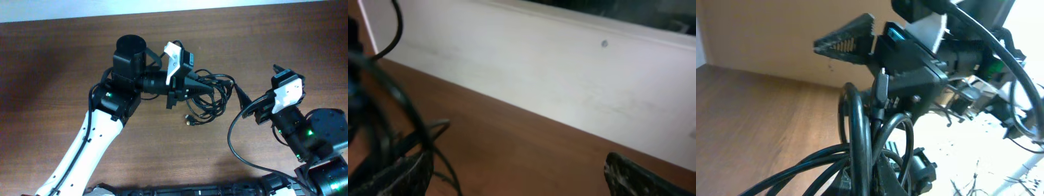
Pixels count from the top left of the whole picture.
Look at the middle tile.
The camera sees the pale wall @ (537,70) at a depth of 63.3 centimeters.
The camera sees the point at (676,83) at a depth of 49.2 centimeters.
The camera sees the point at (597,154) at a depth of 60.3 centimeters.
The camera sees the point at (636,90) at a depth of 54.3 centimeters.
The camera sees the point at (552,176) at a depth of 50.8 centimeters.
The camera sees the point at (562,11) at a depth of 53.4 centimeters.
